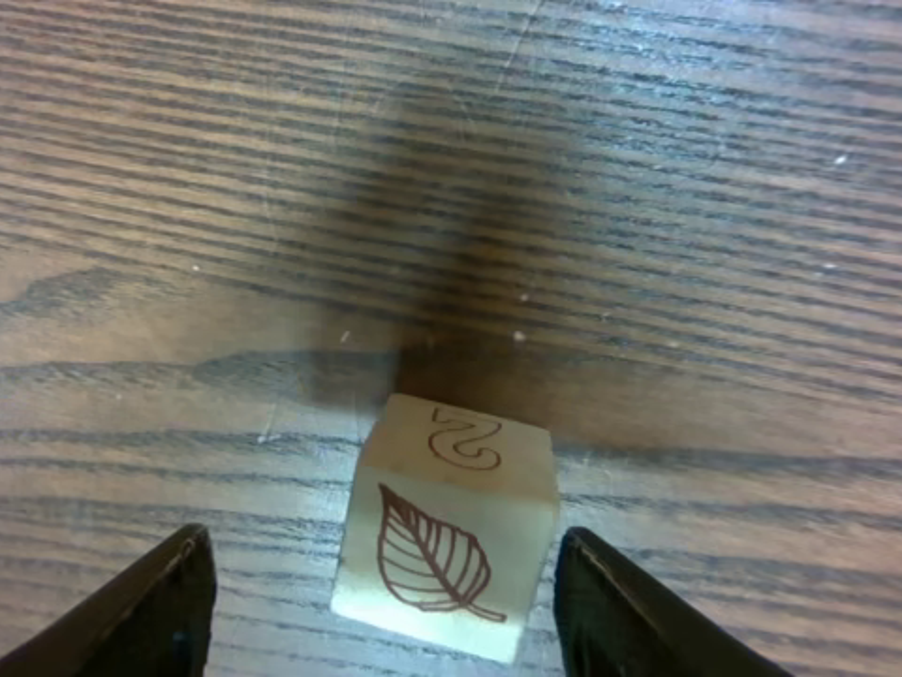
the block at x=451, y=516 sideways correction ... 1.1 centimetres right.
wrist-cam vertical offset from the gripper's centerline to the block at x=451, y=516 ... 1.0 centimetres up.
